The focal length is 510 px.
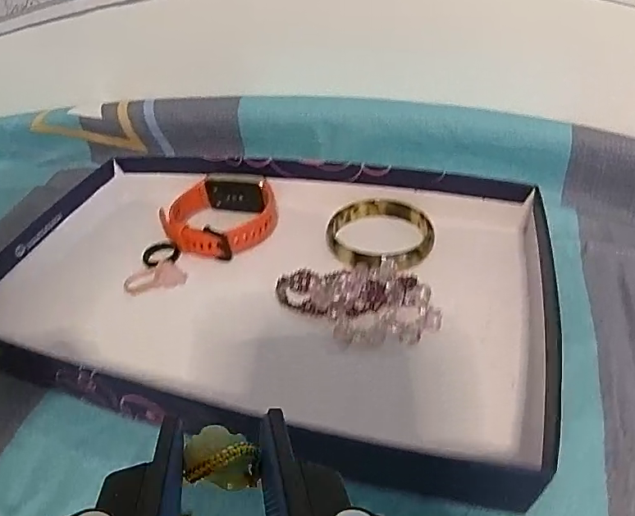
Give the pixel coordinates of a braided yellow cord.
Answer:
[217,459]

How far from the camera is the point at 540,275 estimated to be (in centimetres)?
23.4

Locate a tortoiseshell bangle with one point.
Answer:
(381, 230)

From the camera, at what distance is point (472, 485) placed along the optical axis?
5.95 inches

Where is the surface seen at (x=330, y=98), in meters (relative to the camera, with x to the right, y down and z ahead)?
(0.013, -0.123, 0.375)

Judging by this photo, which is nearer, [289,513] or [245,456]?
[289,513]

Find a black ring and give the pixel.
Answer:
(159,254)

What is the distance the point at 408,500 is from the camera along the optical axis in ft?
0.54

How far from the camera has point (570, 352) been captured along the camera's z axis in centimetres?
21.5

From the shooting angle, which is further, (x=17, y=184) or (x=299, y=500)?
(x=17, y=184)

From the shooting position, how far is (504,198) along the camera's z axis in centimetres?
28.5

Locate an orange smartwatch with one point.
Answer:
[225, 224]

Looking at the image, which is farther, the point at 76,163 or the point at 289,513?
the point at 76,163

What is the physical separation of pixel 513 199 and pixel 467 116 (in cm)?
9.0

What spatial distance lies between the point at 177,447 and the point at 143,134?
37.7 cm

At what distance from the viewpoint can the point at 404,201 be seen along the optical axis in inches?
11.99

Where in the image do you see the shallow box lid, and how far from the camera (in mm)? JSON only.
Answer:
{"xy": [539, 331], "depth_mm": 213}

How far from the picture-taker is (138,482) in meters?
0.09

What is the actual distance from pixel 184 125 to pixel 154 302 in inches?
7.96

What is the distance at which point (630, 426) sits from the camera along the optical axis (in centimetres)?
17.9

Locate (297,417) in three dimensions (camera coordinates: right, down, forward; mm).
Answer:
(-7, 64, 197)

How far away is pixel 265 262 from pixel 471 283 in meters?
0.11
